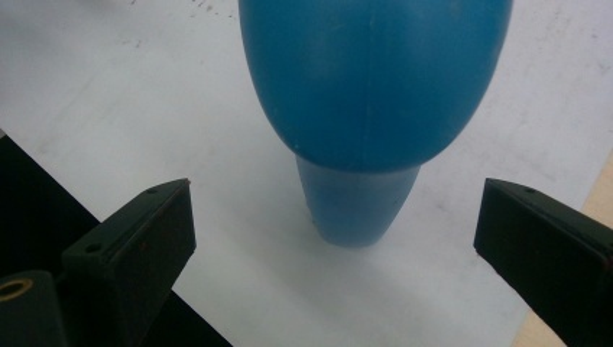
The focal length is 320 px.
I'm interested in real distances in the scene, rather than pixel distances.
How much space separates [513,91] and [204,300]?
283 millimetres

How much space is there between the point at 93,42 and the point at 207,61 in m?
0.13

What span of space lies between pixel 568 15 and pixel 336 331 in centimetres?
30.2

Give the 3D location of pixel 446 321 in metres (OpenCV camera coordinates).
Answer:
(0.093, 0.099, 0.208)

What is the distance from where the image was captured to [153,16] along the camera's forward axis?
12.21 inches

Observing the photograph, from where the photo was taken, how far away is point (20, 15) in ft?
1.13

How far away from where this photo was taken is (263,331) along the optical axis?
8.78 inches

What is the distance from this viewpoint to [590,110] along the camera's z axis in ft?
0.75

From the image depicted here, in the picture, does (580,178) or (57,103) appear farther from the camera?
(57,103)

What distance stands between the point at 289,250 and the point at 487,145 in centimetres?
16.6

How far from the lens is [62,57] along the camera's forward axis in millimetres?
315

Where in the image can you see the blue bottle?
(372, 87)

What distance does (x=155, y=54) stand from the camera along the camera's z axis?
296 mm

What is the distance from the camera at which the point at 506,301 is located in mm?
206

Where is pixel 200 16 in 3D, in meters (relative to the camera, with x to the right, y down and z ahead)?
(-0.101, -0.150, 0.300)

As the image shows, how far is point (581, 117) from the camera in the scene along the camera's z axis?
22.6cm
